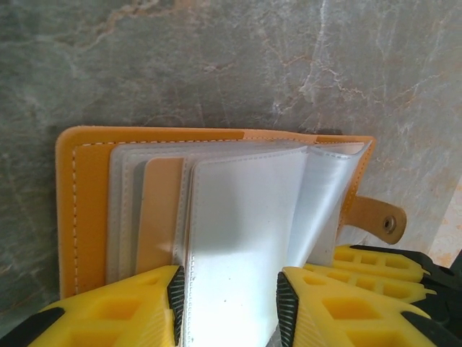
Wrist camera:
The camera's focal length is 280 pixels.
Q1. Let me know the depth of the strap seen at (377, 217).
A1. 5.8 inches.

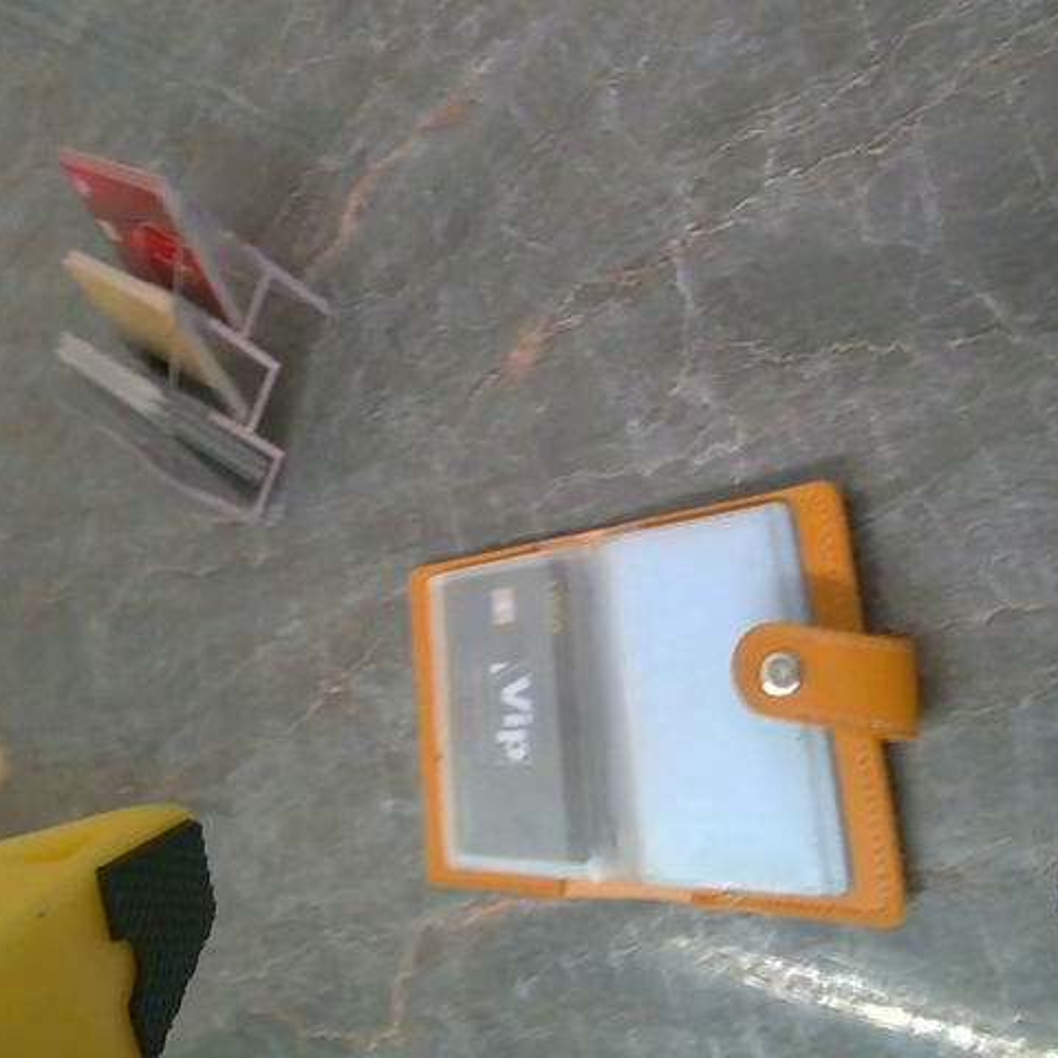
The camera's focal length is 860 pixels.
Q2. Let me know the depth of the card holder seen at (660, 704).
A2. 9.1 inches.

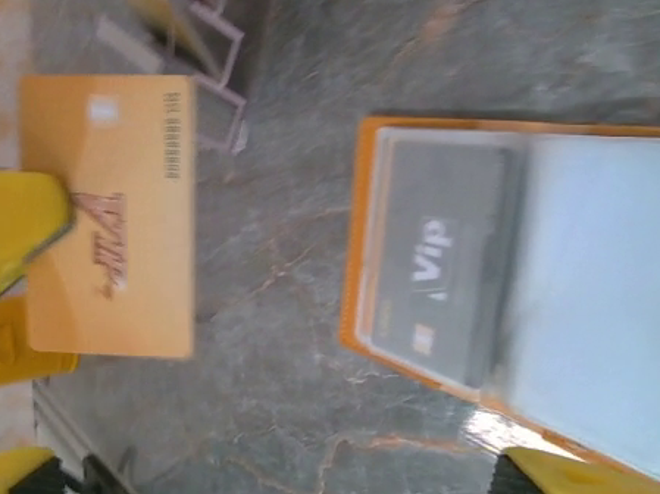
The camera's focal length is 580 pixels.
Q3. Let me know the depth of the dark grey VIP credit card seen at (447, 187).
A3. 8.3 inches.

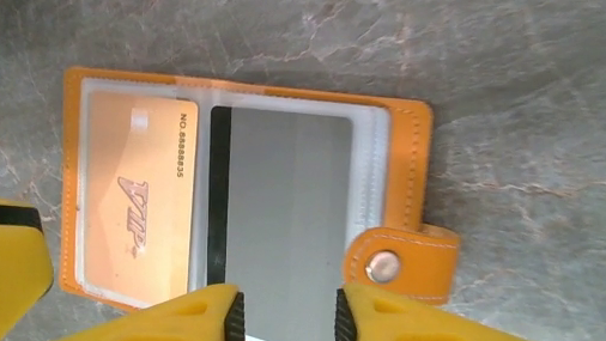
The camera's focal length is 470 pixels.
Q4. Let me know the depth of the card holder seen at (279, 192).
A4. 6.6 inches.

